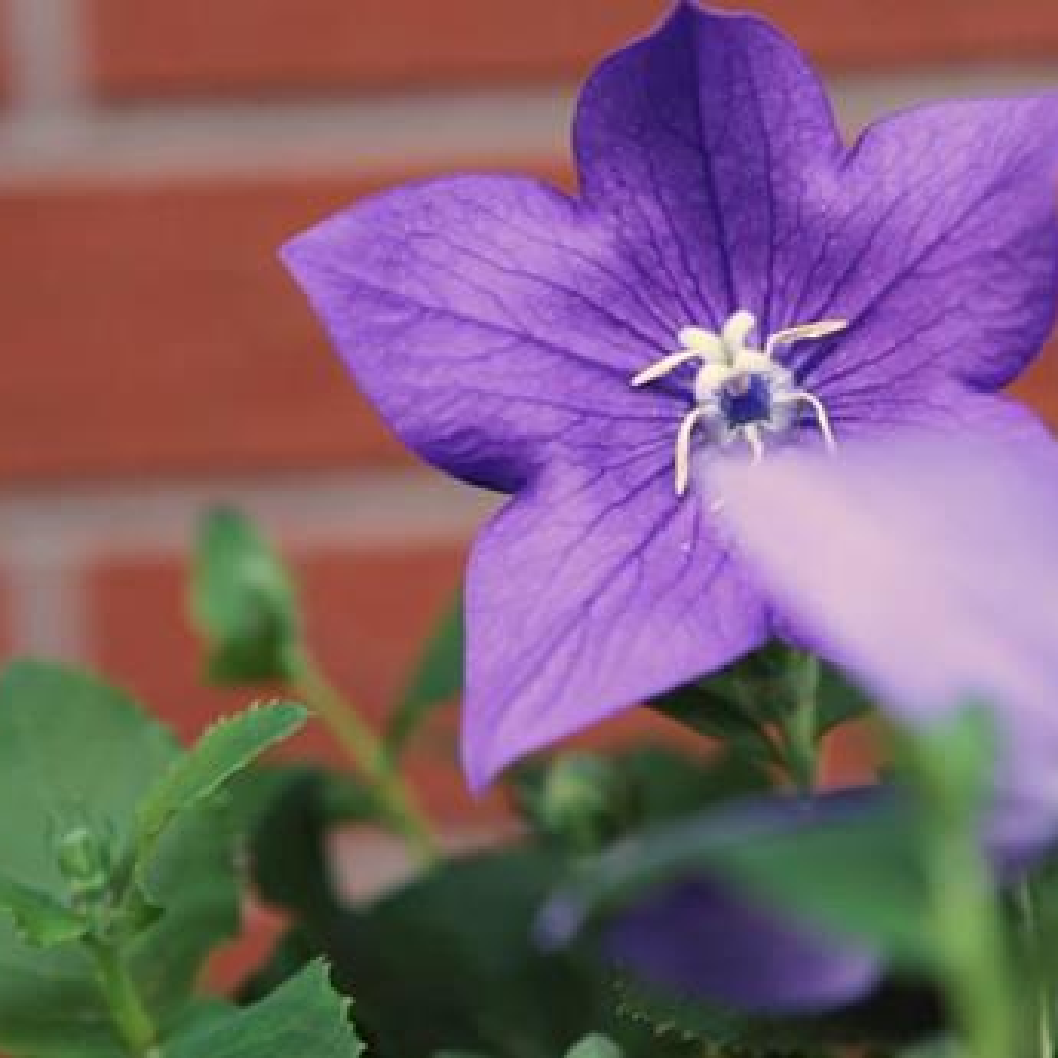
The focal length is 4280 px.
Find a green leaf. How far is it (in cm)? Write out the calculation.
Location: (783, 869)
Edges: (568, 881), (924, 878)
Apparent size = √((924 - 568)² + (881 - 878)²) = 356 px
Physical size ≈ 2.3 cm
Distance from the camera = focal length × physical size / apparent size = 4280 × 2.3 / 356 = 27.7 cm
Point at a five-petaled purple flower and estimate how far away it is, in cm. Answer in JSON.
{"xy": [989, 596], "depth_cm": 29.4}
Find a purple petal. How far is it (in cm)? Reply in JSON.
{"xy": [967, 596], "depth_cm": 29.4}
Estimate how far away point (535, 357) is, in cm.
40.6
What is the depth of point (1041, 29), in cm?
93.4
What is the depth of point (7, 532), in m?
0.965
